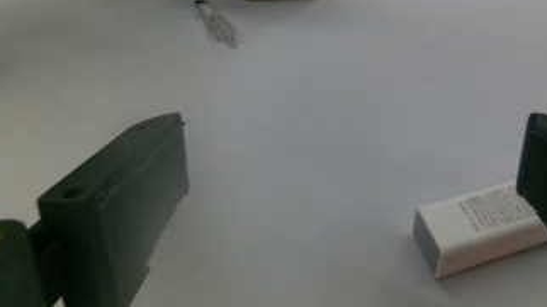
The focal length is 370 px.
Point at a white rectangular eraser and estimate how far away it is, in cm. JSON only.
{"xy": [478, 226], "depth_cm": 12.6}
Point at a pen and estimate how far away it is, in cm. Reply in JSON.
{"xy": [219, 29], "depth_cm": 27.1}
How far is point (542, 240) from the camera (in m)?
0.133
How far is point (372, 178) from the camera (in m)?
0.167
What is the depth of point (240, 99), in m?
0.212
